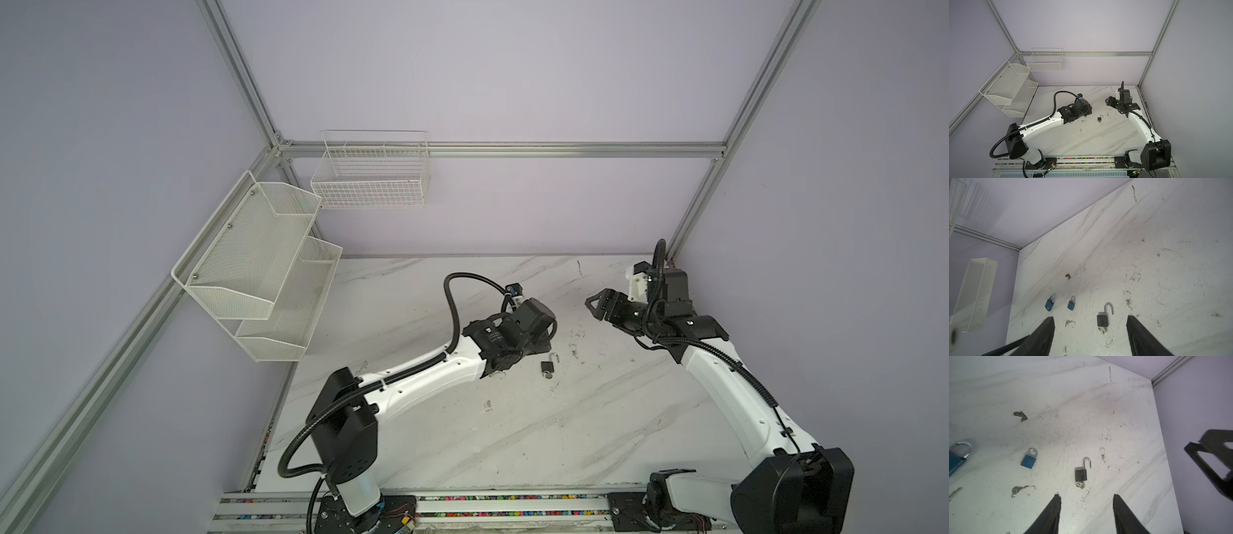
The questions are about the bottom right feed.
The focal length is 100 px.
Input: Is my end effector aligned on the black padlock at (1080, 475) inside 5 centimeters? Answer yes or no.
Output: No.
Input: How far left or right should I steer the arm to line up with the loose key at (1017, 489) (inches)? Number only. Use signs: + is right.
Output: -6.1
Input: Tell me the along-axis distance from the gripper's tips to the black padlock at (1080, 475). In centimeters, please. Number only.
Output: 14.5
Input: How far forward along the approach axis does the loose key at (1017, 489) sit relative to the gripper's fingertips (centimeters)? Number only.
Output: 9.4
